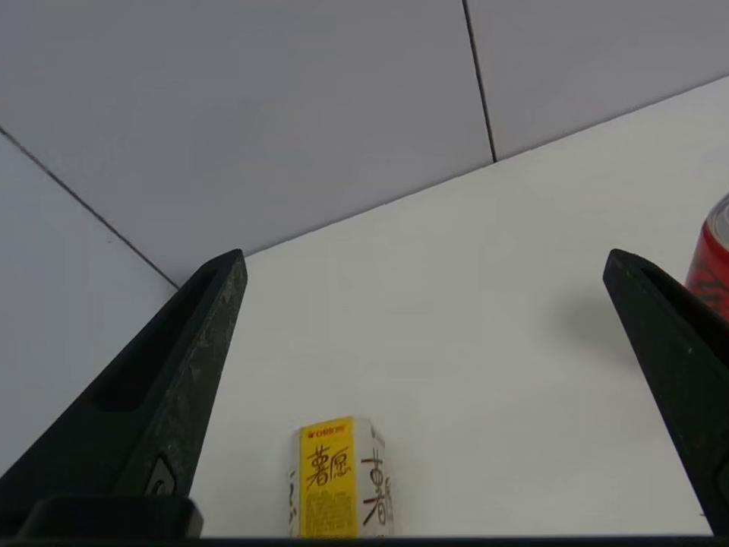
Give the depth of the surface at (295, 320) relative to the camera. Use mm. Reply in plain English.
Looking through the camera, the surface at (295, 320) is about 507 millimetres away.

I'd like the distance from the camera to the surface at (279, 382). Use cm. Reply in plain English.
Seen from the camera, the surface at (279, 382) lies at a depth of 46.5 centimetres.

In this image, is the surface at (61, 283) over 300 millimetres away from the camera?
Yes.

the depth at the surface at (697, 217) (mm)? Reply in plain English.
The z-distance from the camera to the surface at (697, 217) is 410 millimetres.

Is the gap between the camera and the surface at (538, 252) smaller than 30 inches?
Yes.

